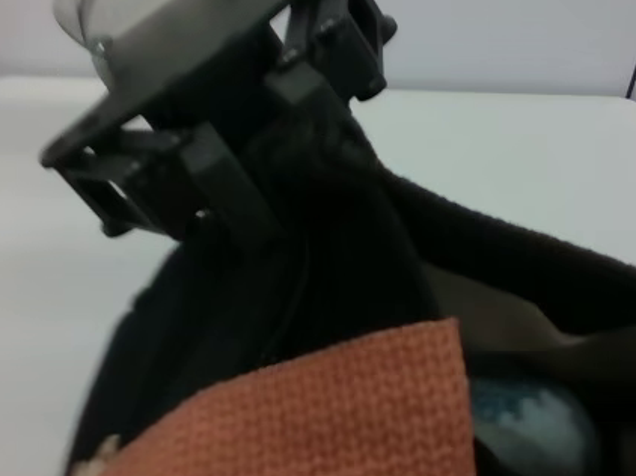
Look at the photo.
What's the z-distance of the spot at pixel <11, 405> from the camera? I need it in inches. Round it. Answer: 19 inches
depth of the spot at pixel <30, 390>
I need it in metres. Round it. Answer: 0.50 metres
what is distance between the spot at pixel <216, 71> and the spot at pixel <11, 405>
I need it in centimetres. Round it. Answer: 32 centimetres
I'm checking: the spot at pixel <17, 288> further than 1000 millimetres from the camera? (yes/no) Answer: no
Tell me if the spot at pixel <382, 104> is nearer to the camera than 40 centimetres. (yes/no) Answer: no
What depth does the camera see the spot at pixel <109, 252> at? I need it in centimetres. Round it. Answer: 61 centimetres
